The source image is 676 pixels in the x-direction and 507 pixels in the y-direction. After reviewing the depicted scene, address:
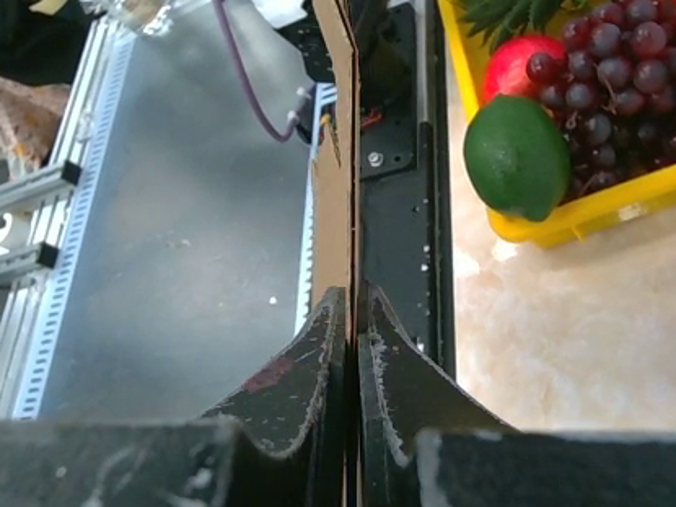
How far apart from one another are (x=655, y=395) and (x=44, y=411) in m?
0.611

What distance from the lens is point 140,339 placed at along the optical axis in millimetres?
673

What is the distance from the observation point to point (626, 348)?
41.3 centimetres

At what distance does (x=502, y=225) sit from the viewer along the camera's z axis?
427mm

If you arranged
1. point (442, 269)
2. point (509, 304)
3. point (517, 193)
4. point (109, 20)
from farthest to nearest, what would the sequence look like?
point (109, 20)
point (442, 269)
point (509, 304)
point (517, 193)

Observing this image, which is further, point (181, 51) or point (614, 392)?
point (181, 51)

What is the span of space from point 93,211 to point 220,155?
0.683 feet

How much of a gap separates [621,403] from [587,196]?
0.440 ft

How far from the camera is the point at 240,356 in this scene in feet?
1.939

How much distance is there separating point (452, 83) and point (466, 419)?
542 mm

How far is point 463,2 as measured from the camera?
0.513 m

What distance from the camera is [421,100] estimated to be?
58.8 cm

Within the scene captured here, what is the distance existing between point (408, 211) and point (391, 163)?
51 millimetres

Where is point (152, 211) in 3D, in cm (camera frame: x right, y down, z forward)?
(-21.4, -5.0, 74.7)

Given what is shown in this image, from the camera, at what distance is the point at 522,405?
439 mm

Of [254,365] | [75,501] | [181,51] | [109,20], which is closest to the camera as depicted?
[75,501]

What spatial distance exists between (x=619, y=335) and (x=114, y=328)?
0.514 metres

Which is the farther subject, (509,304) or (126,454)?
(509,304)

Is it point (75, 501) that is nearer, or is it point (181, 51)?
point (75, 501)

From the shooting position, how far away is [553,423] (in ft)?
1.388

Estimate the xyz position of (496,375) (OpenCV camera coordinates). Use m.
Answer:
(0.113, 0.087, 0.456)

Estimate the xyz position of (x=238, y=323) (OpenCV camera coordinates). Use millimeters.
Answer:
(-92, 65, 607)

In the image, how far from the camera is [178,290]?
26.39 inches
